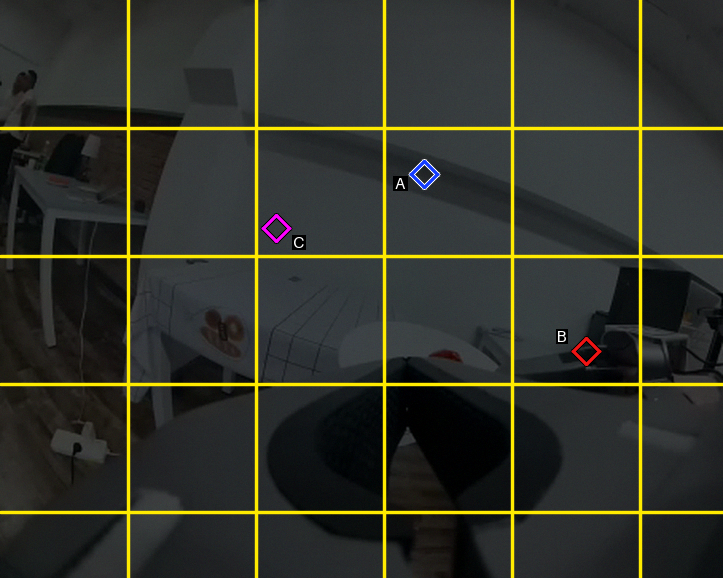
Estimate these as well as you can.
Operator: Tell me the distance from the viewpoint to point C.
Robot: Somewhere near 1164 millimeters.
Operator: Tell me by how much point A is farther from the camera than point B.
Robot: Roughly 840 millimeters farther from the camera.
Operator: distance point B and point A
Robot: Approximately 1029 millimeters.
